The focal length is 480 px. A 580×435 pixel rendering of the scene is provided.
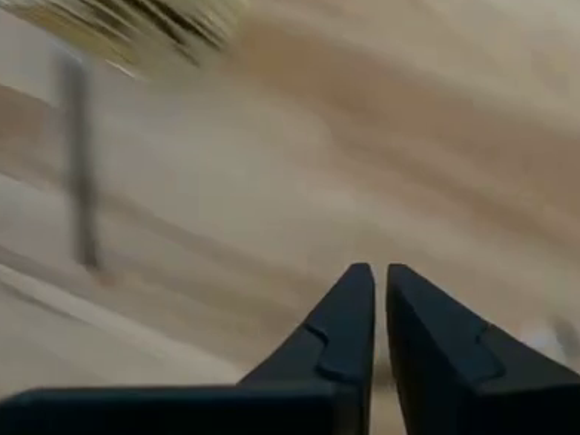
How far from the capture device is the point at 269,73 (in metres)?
0.235

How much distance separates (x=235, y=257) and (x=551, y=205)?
0.153 m

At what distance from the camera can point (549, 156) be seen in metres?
0.212

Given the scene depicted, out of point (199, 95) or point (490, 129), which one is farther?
point (199, 95)

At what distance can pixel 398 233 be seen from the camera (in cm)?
22.5

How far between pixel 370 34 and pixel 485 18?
0.182 feet

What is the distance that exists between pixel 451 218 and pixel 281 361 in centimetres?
17.5

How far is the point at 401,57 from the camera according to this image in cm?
22.4

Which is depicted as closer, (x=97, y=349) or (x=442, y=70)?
(x=442, y=70)

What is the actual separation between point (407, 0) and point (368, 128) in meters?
0.064

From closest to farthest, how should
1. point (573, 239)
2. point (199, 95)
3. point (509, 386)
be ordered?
point (509, 386) < point (573, 239) < point (199, 95)

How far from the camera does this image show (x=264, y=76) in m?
0.236

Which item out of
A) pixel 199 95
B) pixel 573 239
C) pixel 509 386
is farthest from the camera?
pixel 199 95

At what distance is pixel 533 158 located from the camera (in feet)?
0.701

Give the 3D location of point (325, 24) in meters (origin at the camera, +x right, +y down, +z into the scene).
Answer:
(0.018, -0.094, 0.230)

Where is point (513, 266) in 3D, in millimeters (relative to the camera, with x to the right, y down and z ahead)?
(105, 23, 216)

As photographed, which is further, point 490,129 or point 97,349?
point 97,349

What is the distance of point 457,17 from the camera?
0.717 ft

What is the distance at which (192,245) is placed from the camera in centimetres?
24.4

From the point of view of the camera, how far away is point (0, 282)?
263 millimetres

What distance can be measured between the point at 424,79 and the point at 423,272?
0.302ft

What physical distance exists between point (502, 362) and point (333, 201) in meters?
0.171

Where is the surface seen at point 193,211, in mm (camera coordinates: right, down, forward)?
(-47, -3, 243)
